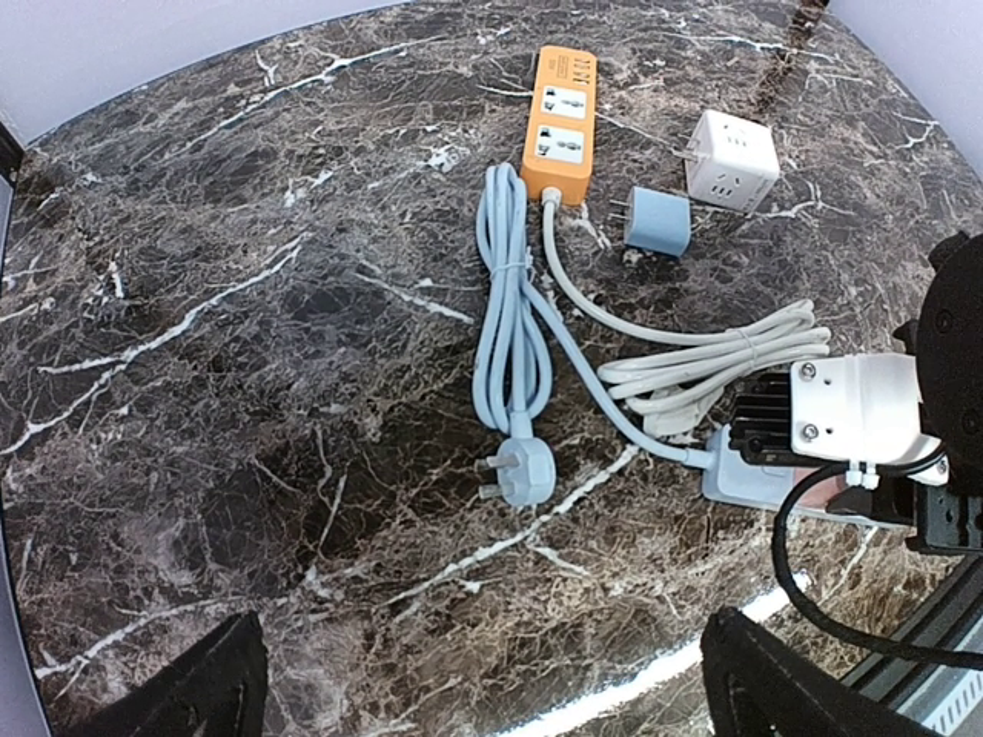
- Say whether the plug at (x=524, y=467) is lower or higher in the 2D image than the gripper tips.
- Higher.
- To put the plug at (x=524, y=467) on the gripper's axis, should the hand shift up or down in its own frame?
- Down.
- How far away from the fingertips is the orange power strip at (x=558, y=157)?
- About 0.328 metres.
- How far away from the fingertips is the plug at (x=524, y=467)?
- About 0.172 metres.
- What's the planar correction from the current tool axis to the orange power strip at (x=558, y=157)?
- Right by 0.051 metres / up by 0.082 metres.
